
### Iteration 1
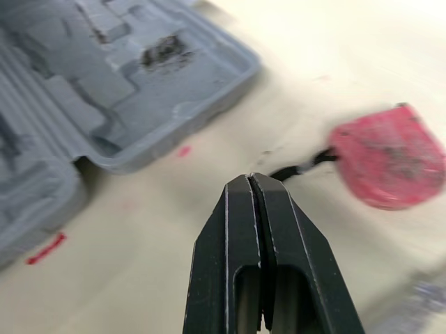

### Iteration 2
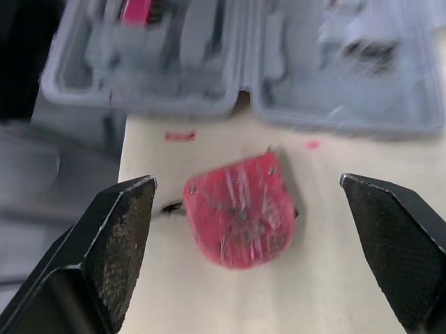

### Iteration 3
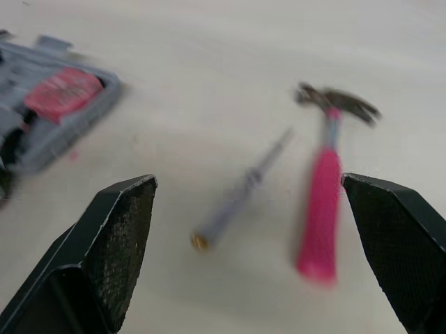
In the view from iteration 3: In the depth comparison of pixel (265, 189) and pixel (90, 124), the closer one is pixel (265, 189).
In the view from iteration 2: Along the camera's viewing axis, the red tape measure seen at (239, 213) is 151 millimeters out.
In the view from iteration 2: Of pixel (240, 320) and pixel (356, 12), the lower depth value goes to pixel (240, 320).
